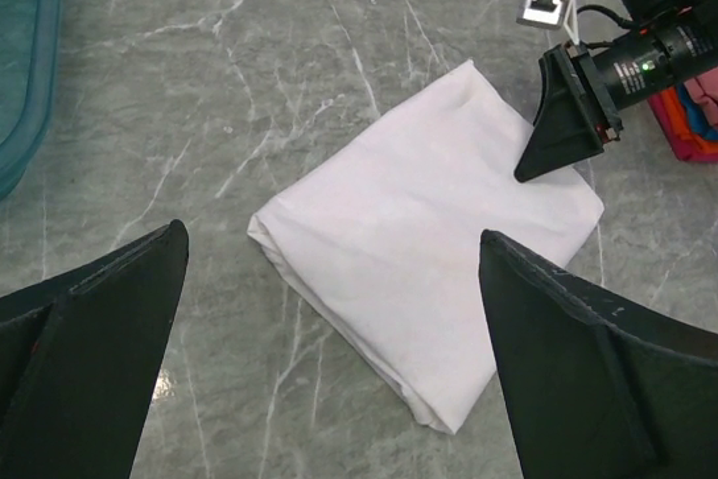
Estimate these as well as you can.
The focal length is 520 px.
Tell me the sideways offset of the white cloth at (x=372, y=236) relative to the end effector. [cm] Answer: 2.1 centimetres right.
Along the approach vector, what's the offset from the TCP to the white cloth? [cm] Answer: 14.7 centimetres.
